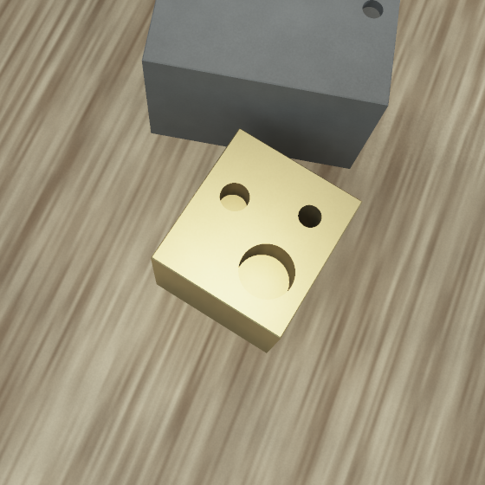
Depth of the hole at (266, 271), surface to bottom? 0.7in
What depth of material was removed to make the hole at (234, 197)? 0.6in
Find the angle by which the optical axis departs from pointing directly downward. 16 deg
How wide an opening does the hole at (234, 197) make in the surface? 0.5in
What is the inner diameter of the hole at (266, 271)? 0.9in
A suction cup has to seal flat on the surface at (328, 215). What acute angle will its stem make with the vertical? 0 deg
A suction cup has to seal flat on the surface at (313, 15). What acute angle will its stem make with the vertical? 0 deg
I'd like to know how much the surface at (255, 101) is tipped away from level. 90 deg
